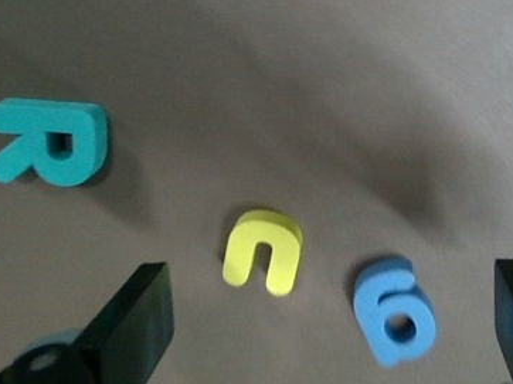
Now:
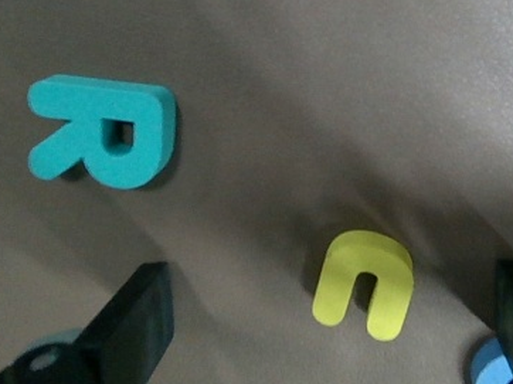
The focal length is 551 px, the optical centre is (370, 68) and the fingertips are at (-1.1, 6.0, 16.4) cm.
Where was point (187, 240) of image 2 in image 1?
[120, 226]
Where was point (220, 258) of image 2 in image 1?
[148, 239]
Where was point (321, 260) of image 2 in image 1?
[227, 236]
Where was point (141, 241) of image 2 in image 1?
[83, 229]
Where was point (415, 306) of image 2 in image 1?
[303, 263]
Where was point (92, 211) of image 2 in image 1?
[43, 207]
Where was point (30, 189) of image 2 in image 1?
out of view
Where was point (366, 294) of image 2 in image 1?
[264, 259]
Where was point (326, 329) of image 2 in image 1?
[234, 289]
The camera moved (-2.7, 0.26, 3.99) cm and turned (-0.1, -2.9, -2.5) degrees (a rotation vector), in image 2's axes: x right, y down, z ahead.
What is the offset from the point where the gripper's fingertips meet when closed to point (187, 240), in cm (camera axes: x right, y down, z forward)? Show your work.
Match in image 1: (120, 226)
Lens distortion: small
With the camera's turn undone = (120, 226) rotated by (0.1, 2.9, 2.5) degrees = (147, 211)
Disparity in x = 147 - 187 = -40 px
Pixels from centre = 147 - 370 = -223 px
Depth = (focal length * move right - pixels from centre * move ahead) / disparity = (551 * (-2.7) - (-223) * 3.99) / (-40) = (-1487.7 - (-889.77)) / (-40) = -597.93 / (-40) = 14.9 cm
Right of the camera = (x - centre x) * depth / focal length = (187 - 370) * 14.9 / 551 = -4.9 cm
Down from the camera = (y - centre y) * depth / focal length = (240 - 68) * 14.9 / 551 = 4.7 cm
Offset = (right, down, depth) - fingertips = (-4.9, 4.7, 14.9) - (-1.1, 6.0, 16.4) = (-3.8, -1.3, -1.5) cm
Between the fingers? maybe
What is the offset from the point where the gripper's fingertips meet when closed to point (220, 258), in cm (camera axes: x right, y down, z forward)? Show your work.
Match in image 1: (148, 239)
Lens distortion: small
With the camera's turn undone = (148, 239) rotated by (0.1, 2.9, 2.5) degrees = (173, 226)
Disparity in x = 173 - 220 = -47 px
Pixels from centre = 173 - 370 = -197 px
Depth = (focal length * move right - pixels from centre * move ahead) / disparity = (551 * (-2.7) - (-197) * 3.99) / (-47) = (-1487.7 - (-786.03)) / (-47) = -701.67 / (-47) = 14.9 cm
Right of the camera = (x - centre x) * depth / focal length = (220 - 370) * 14.9 / 551 = -4.1 cm
Down from the camera = (y - centre y) * depth / focal length = (258 - 68) * 14.9 / 551 = 5.1 cm
Offset = (right, down, depth) - fingertips = (-4.1, 5.1, 14.9) - (-1.1, 6.0, 16.4) = (-3.0, -0.9, -1.5) cm
Between the fingers? maybe
